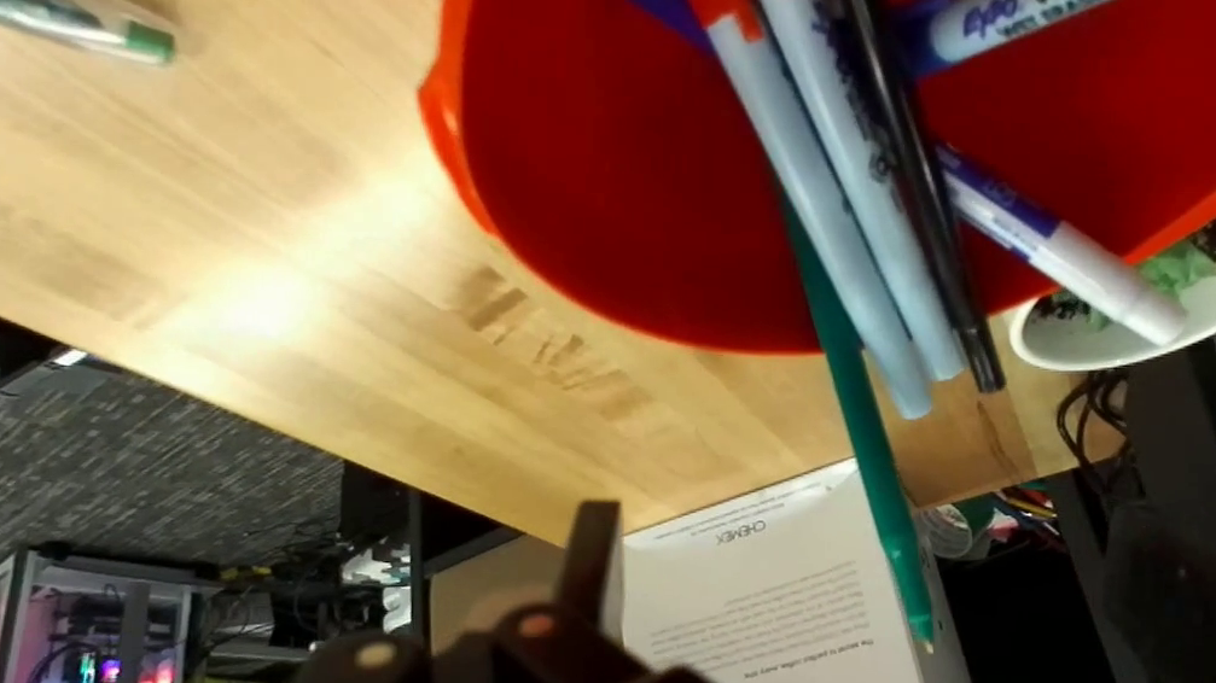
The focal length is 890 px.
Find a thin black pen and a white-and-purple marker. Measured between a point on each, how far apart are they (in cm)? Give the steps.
Thin black pen: pixel (956, 284), depth ≈ 17.3 cm
White-and-purple marker: pixel (1089, 273), depth ≈ 16.8 cm
Difference across the image ≈ 2.4 cm
Depth difference = 17.3 − 16.8 = 0.5 cm
Distance = √(difference across the image² + depth difference²) = √(2.4² + 0.5²) = 2.5 cm
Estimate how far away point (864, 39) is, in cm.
15.3
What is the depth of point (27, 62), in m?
0.20
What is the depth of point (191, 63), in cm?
20.2
